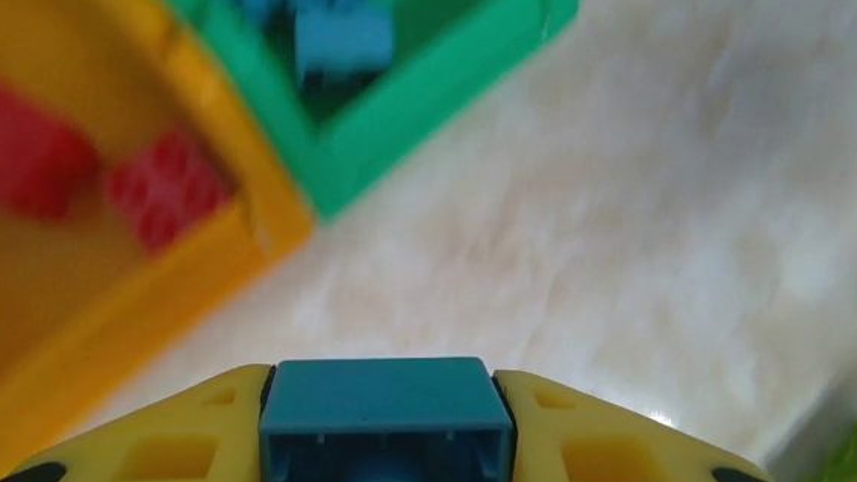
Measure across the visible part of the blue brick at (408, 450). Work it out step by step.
Physical size ≈ 2.8 cm
Opposite edges: (261, 450), (511, 450)
Size in the image = 511 - 261 = 250 px
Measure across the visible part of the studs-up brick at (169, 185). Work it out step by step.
Physical size ≈ 3.2 cm
Opposite edges: (124, 220), (205, 159)
Size in the image = sqrt((205 - 124)^2 + (220 - 159)^2) = 101 px
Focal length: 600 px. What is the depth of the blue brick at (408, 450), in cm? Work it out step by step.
Depth = focal length * physical size / size in the image = 600 * 2.8 / 250 = 6.7 cm
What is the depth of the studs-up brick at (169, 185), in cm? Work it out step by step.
Depth = focal length * physical size / size in the image = 600 * 3.2 / 101 = 19.0 cm
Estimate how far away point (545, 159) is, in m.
0.234
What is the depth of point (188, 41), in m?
0.143
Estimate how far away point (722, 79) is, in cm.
25.1
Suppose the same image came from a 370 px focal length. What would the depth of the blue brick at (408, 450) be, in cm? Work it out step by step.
Depth = focal length * physical size / size in the image = 370 * 2.8 / 250 = 4.1 cm
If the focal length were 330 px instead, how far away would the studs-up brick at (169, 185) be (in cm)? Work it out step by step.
Depth = focal length * physical size / size in the image = 330 * 3.2 / 101 = 10.5 cm
